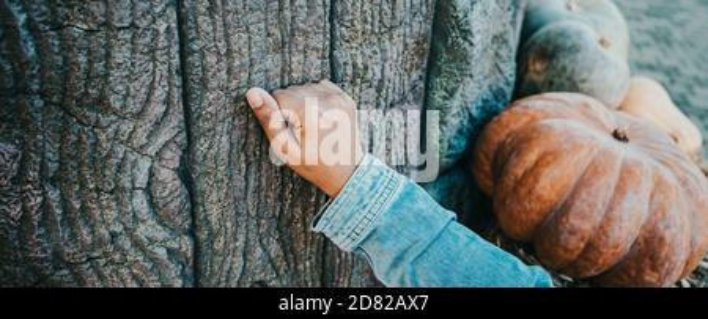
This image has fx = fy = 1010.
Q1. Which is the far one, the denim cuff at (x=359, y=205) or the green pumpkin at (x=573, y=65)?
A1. Farther: the green pumpkin

